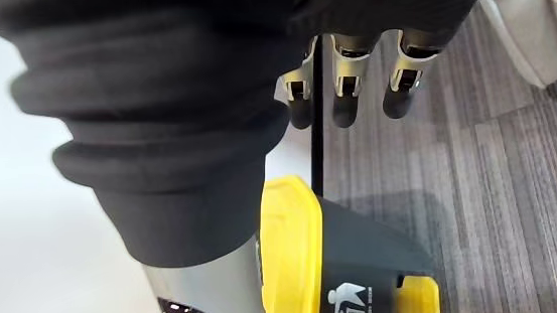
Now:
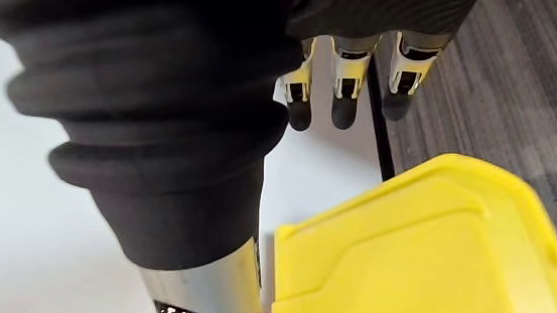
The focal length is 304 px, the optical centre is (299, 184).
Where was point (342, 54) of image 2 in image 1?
on the gripper
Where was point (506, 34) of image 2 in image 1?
hidden
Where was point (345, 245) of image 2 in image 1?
hidden
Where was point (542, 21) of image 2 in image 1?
hidden
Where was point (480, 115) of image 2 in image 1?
[389, 121]
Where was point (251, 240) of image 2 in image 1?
on the gripper
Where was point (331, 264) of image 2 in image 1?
hidden
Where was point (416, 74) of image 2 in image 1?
on the gripper
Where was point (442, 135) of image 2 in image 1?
[362, 134]
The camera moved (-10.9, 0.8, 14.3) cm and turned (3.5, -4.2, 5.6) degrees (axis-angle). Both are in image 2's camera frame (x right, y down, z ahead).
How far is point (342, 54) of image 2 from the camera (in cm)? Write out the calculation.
Match in image 1: it moves with the camera, so can't triangulate
Estimated depth ≈ 13.3 cm
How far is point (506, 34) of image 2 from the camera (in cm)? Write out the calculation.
Match in image 1: hidden, so can't triangulate
Estimated depth ≈ 65.0 cm
